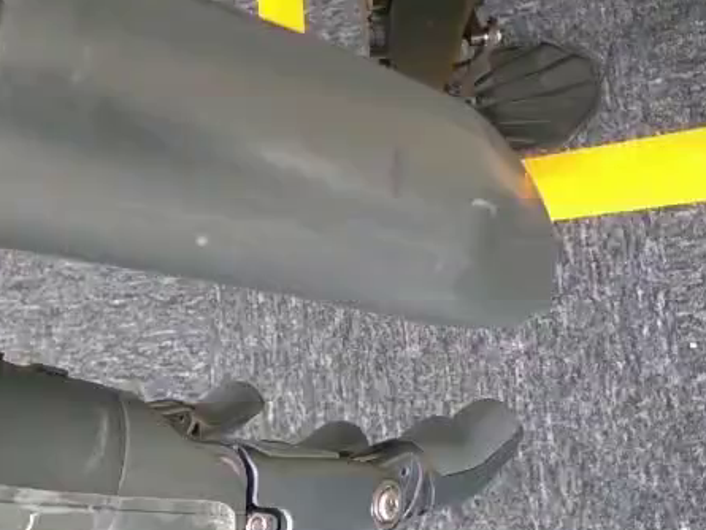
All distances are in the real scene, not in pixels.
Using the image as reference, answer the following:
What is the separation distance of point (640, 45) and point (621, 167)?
98 mm

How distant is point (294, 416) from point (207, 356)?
0.124 meters

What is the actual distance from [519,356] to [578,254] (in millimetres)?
98

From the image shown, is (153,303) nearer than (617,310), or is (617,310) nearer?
(617,310)

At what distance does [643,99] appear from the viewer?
0.543 m

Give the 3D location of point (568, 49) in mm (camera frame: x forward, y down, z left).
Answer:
(565, -177, -177)

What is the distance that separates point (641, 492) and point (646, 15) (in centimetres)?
37.4

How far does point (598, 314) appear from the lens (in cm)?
55.6

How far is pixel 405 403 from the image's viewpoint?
630 millimetres

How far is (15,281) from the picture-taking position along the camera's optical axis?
889mm

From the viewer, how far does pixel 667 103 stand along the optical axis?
0.535 metres

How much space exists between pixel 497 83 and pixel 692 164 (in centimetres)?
16.8

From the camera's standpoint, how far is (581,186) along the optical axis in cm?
56.4

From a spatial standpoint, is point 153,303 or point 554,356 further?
point 153,303

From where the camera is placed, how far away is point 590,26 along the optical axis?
563mm

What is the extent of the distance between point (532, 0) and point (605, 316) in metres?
0.274

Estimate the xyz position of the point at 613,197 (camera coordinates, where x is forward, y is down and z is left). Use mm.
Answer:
(552, -54, -207)

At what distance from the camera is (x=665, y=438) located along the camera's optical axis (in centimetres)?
53.0

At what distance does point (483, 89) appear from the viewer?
0.591 metres

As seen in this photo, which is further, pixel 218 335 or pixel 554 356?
pixel 218 335

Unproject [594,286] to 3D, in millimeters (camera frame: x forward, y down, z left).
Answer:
(558, 17, -194)
